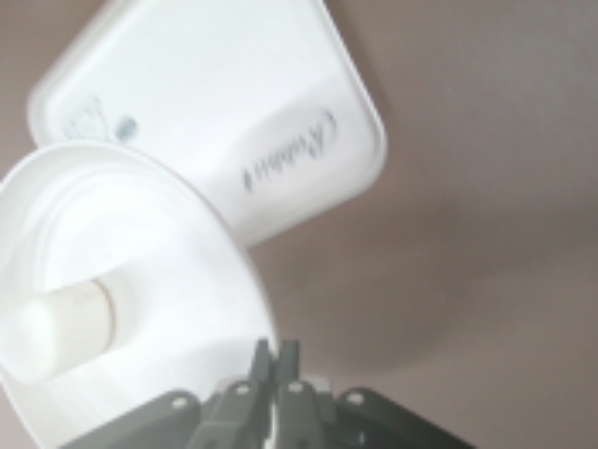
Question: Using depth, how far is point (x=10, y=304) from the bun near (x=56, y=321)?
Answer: About 5.4cm.

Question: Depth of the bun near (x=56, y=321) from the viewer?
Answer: About 16.8cm.

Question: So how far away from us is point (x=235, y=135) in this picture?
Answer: About 27.6cm.

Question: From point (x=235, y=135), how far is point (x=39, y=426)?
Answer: About 21.5cm.

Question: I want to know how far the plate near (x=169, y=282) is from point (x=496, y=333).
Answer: About 20.6cm.

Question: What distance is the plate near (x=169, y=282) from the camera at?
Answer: About 17.5cm.

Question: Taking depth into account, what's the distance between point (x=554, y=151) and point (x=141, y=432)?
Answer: About 23.3cm.

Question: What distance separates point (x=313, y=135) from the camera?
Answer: About 25.3cm.

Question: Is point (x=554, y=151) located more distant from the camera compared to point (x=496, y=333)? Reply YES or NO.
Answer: NO.

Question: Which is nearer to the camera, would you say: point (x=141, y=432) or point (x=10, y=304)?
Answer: Point (x=141, y=432).

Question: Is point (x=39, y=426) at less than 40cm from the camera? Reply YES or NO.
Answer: YES.

